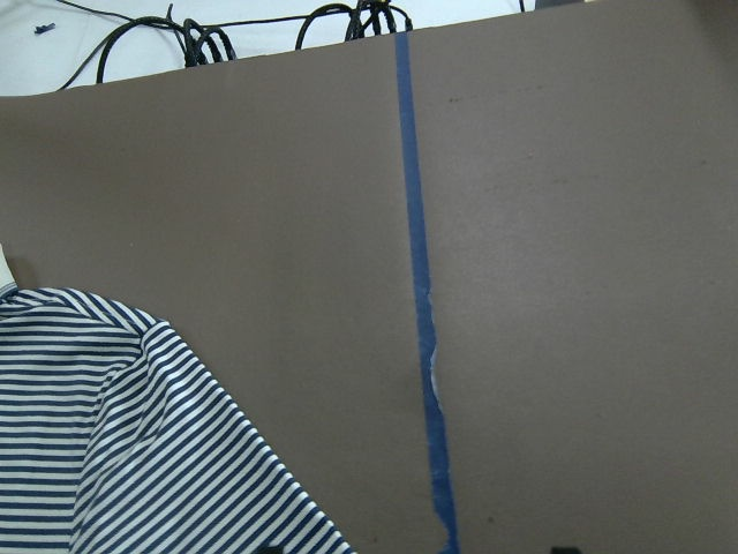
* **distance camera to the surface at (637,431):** 25.7 centimetres
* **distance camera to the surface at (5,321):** 33.0 centimetres
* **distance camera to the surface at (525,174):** 33.5 centimetres
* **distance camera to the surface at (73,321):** 32.8 centimetres
